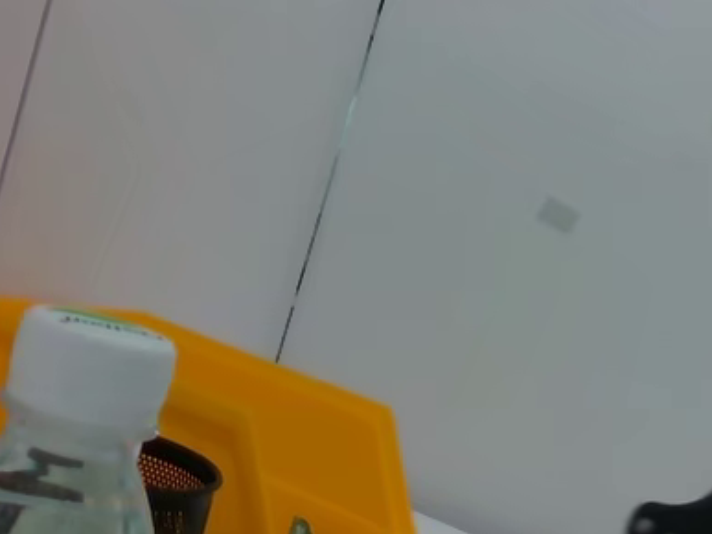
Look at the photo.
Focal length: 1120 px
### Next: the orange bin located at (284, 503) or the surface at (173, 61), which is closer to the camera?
the orange bin located at (284, 503)

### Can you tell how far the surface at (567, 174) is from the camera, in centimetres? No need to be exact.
92 centimetres

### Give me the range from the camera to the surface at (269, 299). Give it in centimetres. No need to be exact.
95 centimetres

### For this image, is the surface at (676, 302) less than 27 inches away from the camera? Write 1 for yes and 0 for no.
0

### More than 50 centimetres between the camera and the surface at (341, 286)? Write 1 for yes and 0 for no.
1

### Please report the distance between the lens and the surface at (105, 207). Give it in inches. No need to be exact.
28 inches

